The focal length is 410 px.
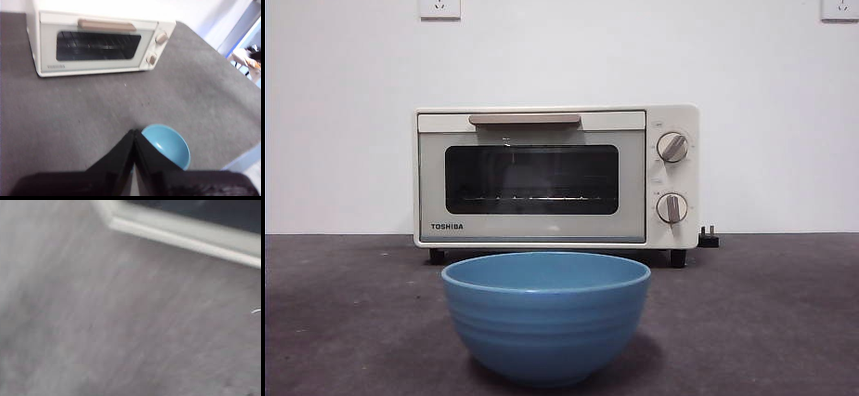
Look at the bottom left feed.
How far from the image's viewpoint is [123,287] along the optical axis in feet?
1.747

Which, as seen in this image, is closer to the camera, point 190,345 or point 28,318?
point 190,345

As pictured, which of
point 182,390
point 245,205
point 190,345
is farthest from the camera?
point 190,345

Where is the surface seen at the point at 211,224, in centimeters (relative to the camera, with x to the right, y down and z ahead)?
(8.5, -7.7, 45.0)

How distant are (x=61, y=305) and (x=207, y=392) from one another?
242mm

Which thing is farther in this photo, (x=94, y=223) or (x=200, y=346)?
(x=94, y=223)

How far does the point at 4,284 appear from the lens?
2.067 ft

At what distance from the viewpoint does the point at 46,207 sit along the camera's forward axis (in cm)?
70.7

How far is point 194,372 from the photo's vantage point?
42.1cm

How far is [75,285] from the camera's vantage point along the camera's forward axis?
568 mm

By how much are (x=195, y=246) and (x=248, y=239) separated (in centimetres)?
7.1

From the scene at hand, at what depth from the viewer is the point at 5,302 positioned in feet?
1.979

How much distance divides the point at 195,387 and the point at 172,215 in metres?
0.196

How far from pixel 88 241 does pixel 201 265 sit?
18.8cm

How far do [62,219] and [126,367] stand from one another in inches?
12.19

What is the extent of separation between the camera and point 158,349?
1.493 ft

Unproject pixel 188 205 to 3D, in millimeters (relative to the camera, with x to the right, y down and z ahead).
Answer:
(61, -96, 450)

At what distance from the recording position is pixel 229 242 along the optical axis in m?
0.451

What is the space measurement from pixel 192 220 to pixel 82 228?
0.222 meters

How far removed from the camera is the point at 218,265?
1.623 feet

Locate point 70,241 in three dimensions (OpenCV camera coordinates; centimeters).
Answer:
(-9.1, -8.4, 62.9)

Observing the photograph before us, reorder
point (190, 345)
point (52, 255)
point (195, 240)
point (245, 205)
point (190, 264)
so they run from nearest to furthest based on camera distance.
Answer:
point (245, 205), point (190, 345), point (195, 240), point (190, 264), point (52, 255)

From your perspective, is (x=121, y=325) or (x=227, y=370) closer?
(x=227, y=370)
